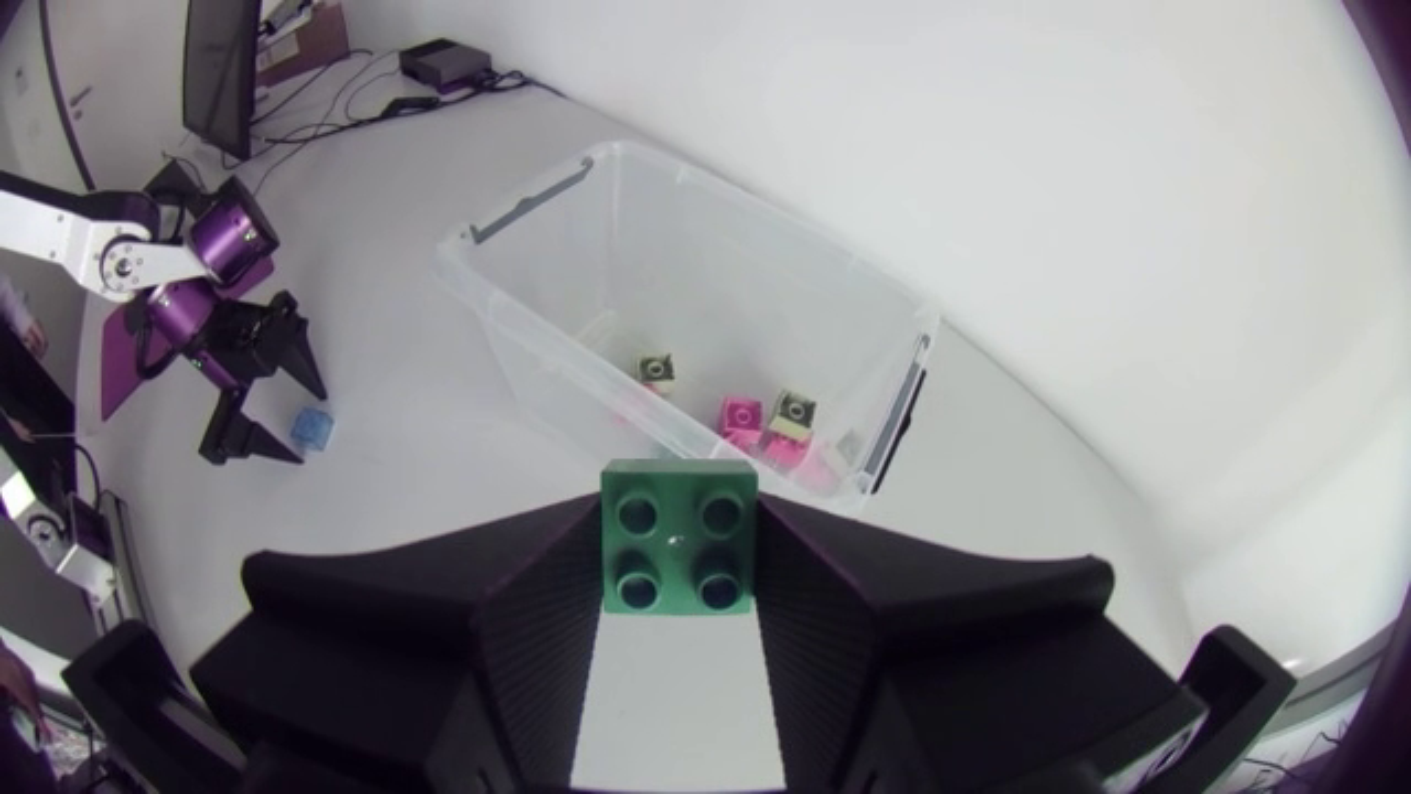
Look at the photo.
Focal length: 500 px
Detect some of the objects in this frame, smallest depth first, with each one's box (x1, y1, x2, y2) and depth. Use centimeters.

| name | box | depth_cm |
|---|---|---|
| pink toy block | [763, 434, 809, 470] | 40.5 |
| pink toy block | [719, 397, 763, 443] | 41.8 |
| clear plastic bin | [437, 141, 939, 514] | 46.8 |

